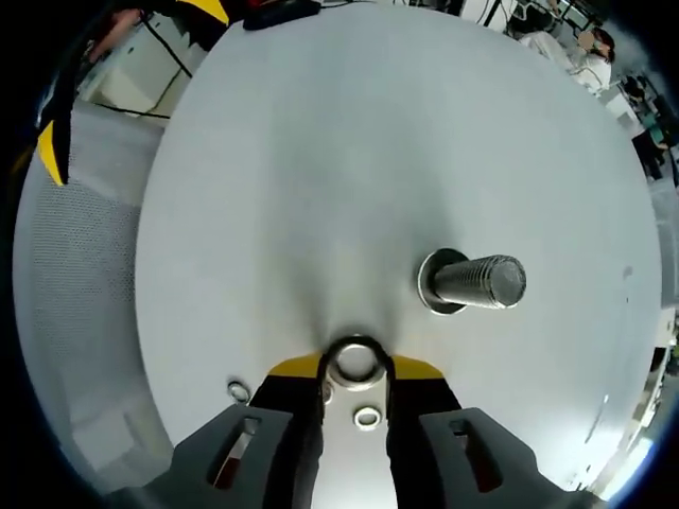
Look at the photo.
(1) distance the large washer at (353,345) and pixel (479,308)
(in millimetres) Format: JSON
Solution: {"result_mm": 83}
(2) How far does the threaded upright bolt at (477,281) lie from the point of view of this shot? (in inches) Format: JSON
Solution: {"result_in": 2.9}
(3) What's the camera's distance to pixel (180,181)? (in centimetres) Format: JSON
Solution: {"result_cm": 13.8}
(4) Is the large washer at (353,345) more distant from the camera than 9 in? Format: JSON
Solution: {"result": false}
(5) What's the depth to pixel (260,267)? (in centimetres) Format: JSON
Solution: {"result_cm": 13.0}
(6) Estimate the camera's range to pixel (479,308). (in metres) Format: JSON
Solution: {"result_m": 0.124}
